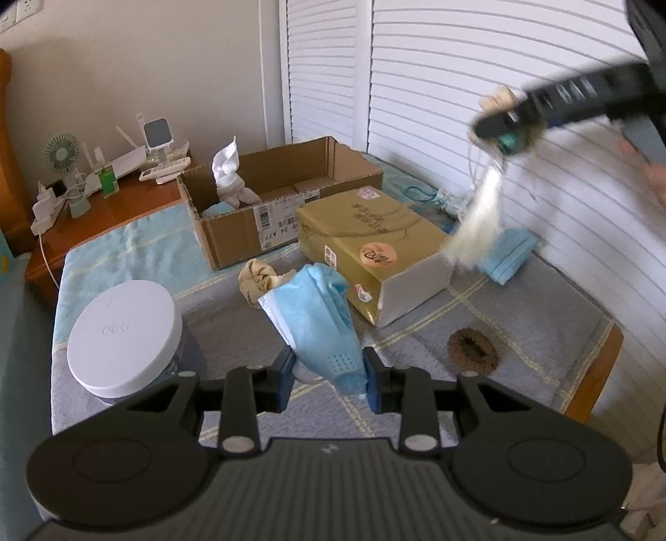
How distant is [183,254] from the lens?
347 millimetres

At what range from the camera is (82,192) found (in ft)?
1.837

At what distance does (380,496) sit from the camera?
0.147 feet

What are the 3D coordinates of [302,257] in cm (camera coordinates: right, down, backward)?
(-2.9, -2.4, -33.5)

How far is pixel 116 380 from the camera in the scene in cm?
15.2

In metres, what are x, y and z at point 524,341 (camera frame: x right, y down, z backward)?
(0.183, 0.058, -0.245)

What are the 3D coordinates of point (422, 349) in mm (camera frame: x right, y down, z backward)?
(79, 59, -248)

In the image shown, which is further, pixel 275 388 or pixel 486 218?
pixel 486 218

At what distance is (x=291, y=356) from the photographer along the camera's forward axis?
12.7 cm

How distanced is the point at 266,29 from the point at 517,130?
954 millimetres

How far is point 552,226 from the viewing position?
1.054 feet

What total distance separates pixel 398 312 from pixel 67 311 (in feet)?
1.252

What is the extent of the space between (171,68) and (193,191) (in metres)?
0.651

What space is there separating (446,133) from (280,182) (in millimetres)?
267

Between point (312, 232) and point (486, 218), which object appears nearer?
point (486, 218)

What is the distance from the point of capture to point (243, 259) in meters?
0.331

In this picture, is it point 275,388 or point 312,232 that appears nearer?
point 275,388

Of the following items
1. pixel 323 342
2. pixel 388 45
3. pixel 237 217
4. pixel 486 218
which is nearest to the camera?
pixel 323 342

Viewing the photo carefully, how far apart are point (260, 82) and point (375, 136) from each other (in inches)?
22.12

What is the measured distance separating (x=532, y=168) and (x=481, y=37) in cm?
19.3

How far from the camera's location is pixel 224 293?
0.300 m

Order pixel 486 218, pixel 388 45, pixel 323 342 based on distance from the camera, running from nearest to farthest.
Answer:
pixel 323 342, pixel 486 218, pixel 388 45

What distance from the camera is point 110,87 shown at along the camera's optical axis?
1.936 ft
